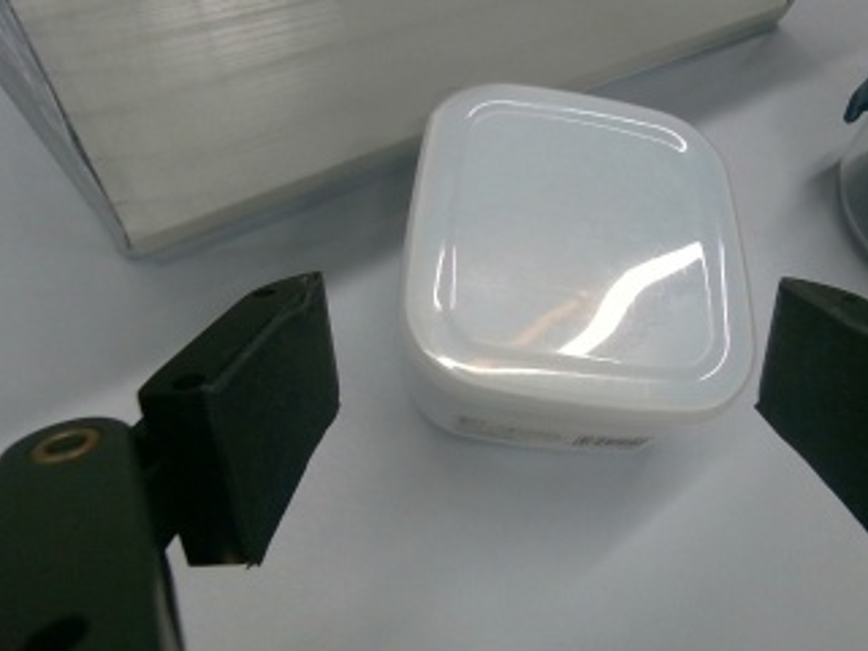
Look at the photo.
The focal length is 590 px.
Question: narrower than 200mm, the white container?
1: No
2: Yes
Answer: 2

